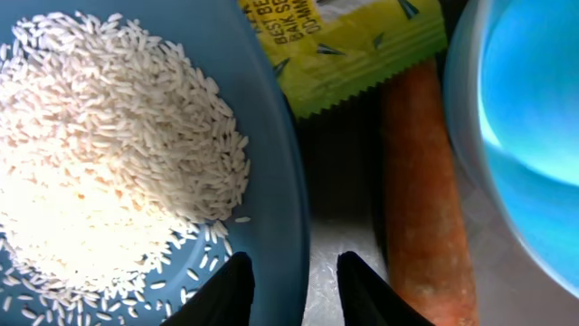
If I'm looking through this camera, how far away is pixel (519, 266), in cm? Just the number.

11.1

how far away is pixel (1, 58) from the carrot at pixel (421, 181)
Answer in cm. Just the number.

16.2

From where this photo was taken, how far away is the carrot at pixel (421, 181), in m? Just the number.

0.089

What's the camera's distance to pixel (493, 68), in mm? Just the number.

97

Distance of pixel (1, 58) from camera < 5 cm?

No

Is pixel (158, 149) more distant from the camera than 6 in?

No

